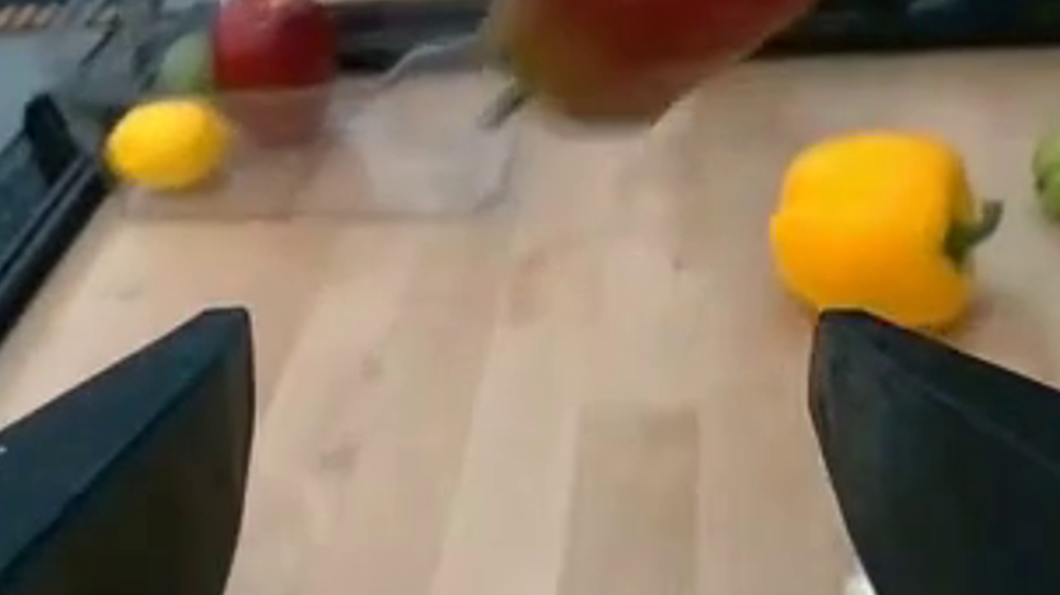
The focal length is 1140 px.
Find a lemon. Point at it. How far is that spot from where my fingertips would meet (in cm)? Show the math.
Where the fingertips would meet: pixel (539, 382), depth ≈ 11.0 cm
Lemon: pixel (166, 145), depth ≈ 62.4 cm
Forward = object depth − fingertip depth = 62.4 − 11.0 = 51.4 cm
Right of the fingertips ≈ -15.8 cm
Down from the fingertips ≈ -4.0 cm
Straight-line distance = √(forward² + right² + down²) = √(51.4² + (-15.8)² + (-4.0)²) = 53.9 cm
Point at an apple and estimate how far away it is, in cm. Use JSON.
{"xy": [271, 33], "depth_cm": 64.2}
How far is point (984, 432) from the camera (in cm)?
7.9
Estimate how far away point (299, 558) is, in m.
0.440
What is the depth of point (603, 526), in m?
0.429
